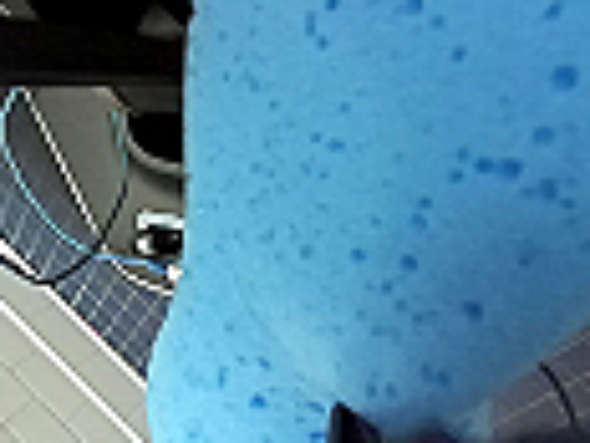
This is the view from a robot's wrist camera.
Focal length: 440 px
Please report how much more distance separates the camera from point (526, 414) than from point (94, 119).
29.4cm.
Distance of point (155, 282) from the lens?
44.0cm.
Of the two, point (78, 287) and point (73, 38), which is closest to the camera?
Point (73, 38).
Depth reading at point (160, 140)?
38.2cm.
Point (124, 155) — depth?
39.6cm.
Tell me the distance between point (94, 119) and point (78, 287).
73.1cm.
